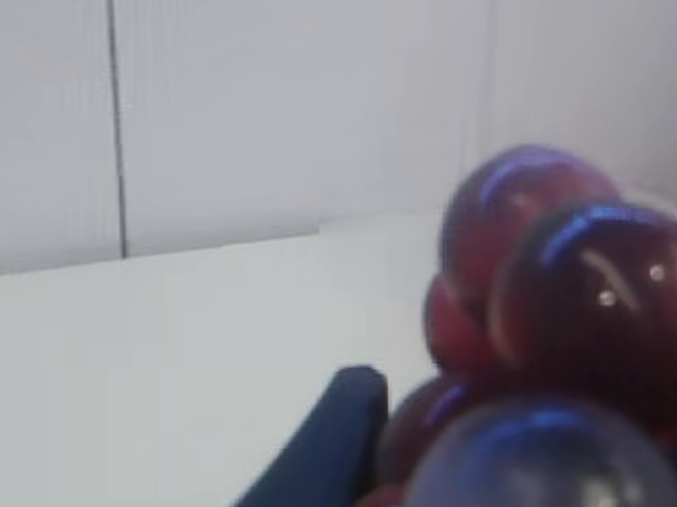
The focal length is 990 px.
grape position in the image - 613,390
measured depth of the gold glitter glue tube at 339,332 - no gold glitter glue tube in this image
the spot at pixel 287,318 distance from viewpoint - 85.3 cm
